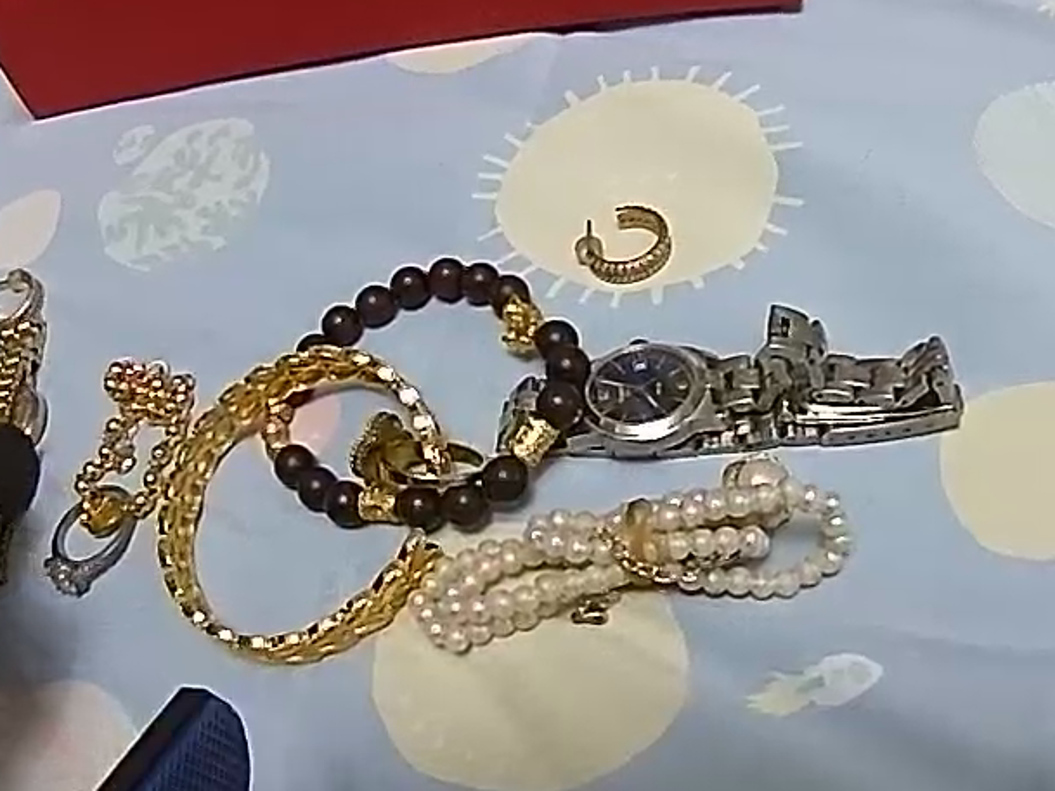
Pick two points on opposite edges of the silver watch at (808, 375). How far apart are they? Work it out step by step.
True size ≈ 6.3 cm
Edges: (587, 394), (949, 364)
Size in pixels = √((949 - 587)² + (394 - 364)²) = 363 px
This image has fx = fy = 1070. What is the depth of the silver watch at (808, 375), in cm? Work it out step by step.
Depth = focal length × true size / size in pixels = 1070 × 6.3 / 363 = 18.6 cm
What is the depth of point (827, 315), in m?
0.195
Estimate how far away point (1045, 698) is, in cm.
14.5
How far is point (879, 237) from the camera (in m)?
0.205
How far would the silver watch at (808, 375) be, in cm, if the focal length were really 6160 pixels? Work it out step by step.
Depth = focal length × true size / size in pixels = 6160 × 6.3 / 363 = 106.9 cm
